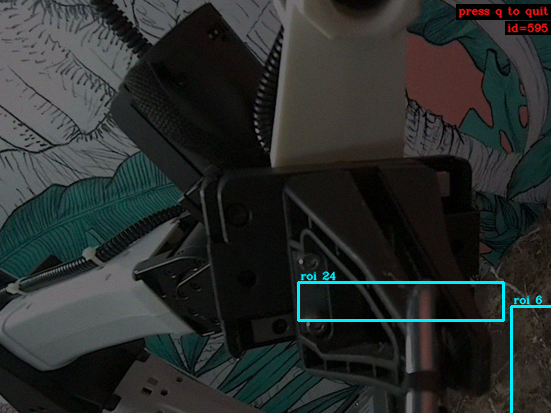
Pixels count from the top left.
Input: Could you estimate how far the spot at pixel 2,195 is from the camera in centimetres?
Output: 78.8 centimeters.
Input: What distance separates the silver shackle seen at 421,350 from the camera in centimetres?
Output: The camera is 8.5 centimeters from the silver shackle seen at 421,350.
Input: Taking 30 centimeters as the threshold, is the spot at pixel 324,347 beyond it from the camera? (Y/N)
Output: N
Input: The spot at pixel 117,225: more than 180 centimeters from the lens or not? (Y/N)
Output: N
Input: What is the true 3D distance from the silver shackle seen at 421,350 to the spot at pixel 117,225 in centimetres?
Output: About 73.5 centimeters.
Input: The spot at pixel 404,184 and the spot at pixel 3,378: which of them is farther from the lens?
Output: My answer is the spot at pixel 3,378.
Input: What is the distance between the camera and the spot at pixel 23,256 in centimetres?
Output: Close to 81.6 centimeters.
